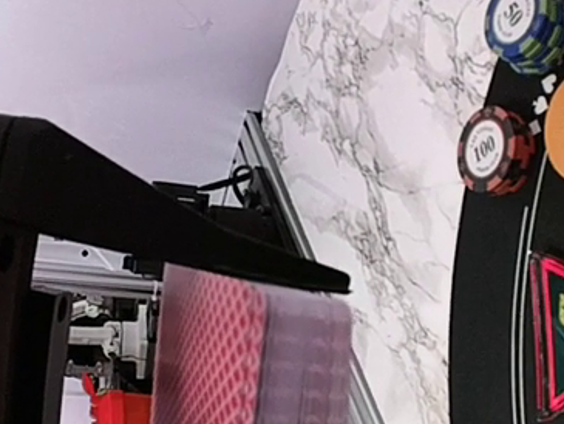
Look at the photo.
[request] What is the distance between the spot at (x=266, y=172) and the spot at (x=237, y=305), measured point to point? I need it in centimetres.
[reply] 50.8 centimetres.
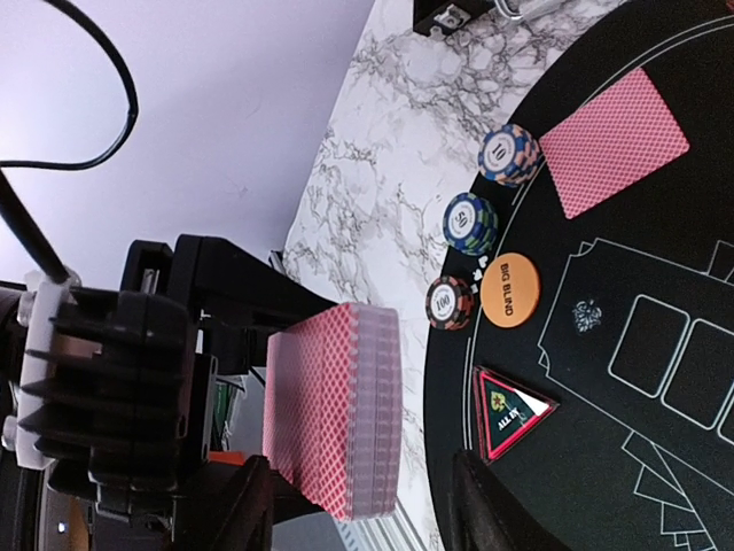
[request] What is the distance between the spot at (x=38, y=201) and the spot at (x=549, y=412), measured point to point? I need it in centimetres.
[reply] 75.6 centimetres.
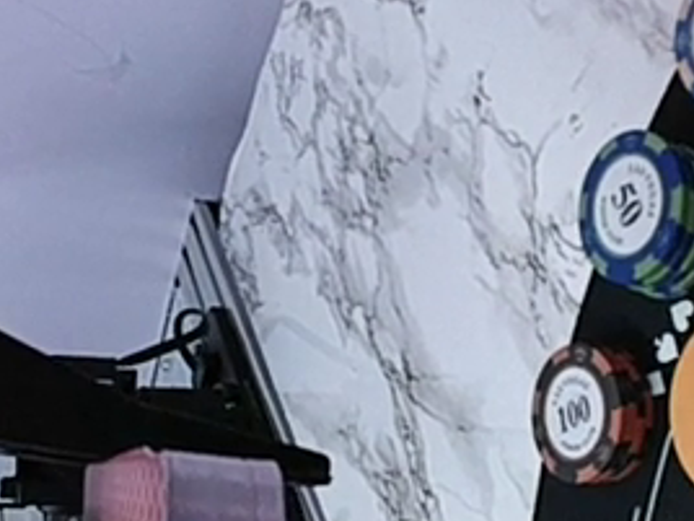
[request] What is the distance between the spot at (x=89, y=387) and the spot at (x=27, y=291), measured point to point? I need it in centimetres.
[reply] 62.6 centimetres.
